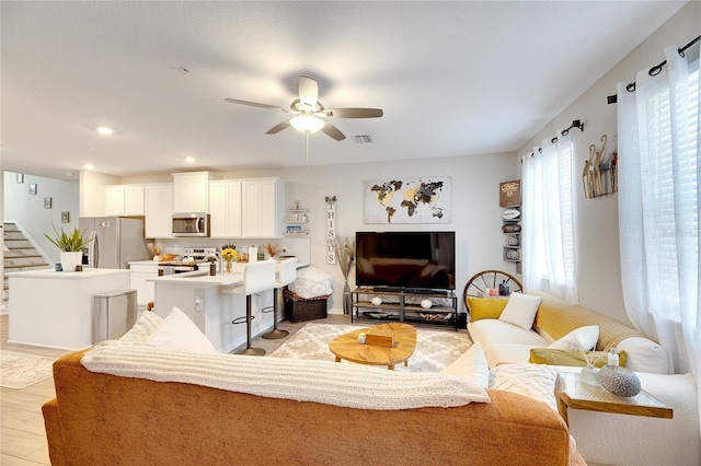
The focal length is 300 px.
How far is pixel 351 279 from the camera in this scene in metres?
5.09

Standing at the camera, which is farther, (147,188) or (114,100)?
(147,188)

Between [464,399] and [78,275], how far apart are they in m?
4.48

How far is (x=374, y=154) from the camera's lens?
4.55 meters

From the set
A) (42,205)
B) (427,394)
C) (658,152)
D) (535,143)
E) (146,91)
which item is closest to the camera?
(427,394)

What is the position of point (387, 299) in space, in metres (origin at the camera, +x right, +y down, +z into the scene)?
(0.60, 1.08, 4.86)

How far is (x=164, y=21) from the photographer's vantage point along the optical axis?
1.71m

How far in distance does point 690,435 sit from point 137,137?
5241mm

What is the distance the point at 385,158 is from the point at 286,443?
4.32m

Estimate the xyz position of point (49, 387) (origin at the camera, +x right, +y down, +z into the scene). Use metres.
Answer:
(-2.64, 1.36, 2.63)

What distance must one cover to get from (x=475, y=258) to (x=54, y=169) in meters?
7.26

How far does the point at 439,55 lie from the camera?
2.03 metres

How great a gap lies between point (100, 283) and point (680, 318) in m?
5.38

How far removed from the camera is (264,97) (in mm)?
2613

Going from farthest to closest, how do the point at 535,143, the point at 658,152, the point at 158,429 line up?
the point at 535,143 > the point at 658,152 > the point at 158,429

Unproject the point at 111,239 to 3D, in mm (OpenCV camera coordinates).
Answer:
(-4196, 106, 5242)

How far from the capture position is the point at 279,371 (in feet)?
3.13

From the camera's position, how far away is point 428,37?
1851 mm

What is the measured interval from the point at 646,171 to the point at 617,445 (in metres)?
1.52

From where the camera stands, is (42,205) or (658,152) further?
(42,205)

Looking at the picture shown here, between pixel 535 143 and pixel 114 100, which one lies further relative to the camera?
pixel 535 143

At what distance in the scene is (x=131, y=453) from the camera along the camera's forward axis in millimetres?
1045

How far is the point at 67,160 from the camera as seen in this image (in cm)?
466
